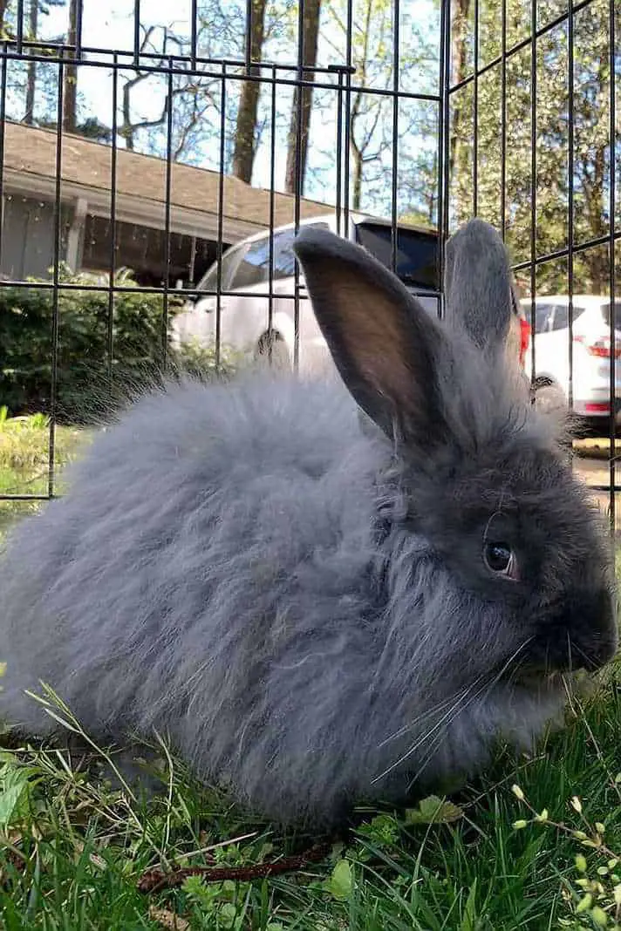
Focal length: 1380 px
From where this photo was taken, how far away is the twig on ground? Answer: 56.7 centimeters
